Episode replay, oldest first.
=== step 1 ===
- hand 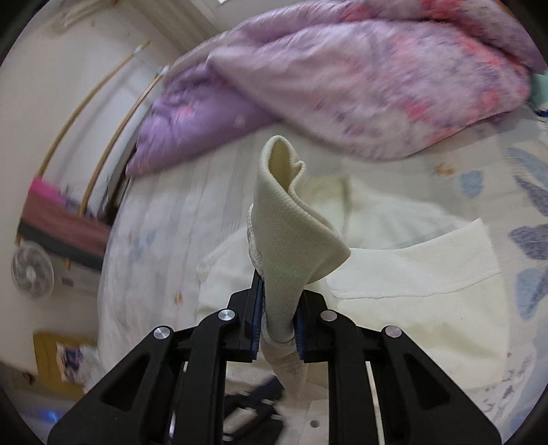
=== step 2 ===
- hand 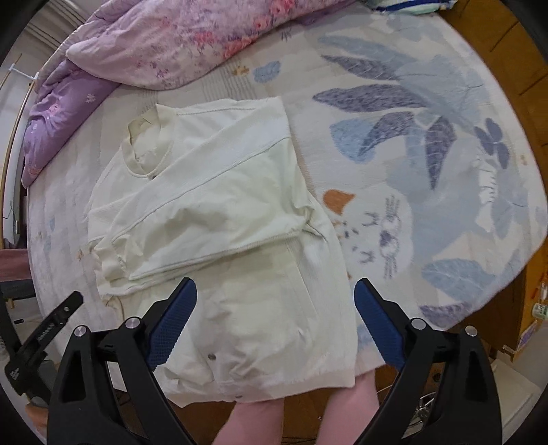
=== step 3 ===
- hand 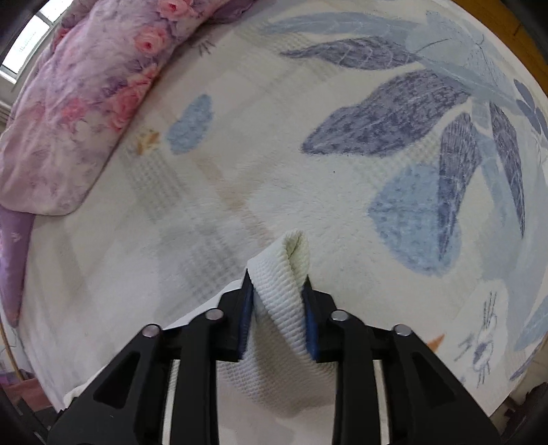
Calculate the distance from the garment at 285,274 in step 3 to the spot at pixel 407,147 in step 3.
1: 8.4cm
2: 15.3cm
2

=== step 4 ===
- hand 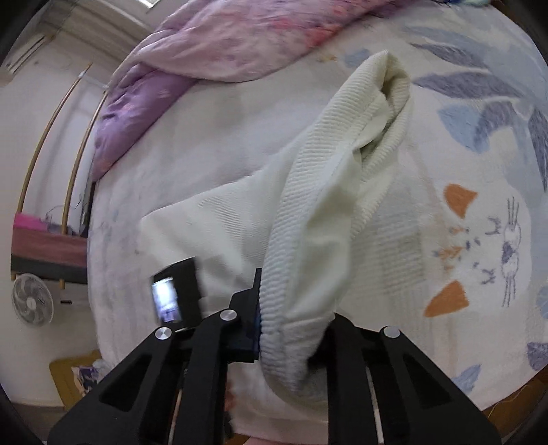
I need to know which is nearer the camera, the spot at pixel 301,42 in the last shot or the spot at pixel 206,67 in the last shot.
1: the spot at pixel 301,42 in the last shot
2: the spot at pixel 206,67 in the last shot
1

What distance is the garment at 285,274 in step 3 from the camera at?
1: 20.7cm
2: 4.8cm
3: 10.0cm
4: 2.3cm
3

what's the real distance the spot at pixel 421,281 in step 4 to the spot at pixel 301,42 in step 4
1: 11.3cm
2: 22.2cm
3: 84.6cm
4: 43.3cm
4

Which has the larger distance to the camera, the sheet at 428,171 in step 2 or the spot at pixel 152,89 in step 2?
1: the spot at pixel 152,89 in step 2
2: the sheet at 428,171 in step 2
1

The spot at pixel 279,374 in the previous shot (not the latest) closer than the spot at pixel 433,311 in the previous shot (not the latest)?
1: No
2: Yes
2

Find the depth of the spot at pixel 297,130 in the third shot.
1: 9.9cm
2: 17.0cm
2

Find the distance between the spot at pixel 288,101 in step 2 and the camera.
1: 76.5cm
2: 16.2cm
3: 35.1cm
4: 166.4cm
3

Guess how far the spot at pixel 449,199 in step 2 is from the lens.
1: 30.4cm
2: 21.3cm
1

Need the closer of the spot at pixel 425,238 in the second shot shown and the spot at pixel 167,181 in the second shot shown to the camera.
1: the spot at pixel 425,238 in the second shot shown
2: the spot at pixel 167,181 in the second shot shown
1

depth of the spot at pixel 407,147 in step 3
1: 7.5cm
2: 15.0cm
2

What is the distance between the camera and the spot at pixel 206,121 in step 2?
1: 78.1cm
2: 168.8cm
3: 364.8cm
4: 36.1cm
4

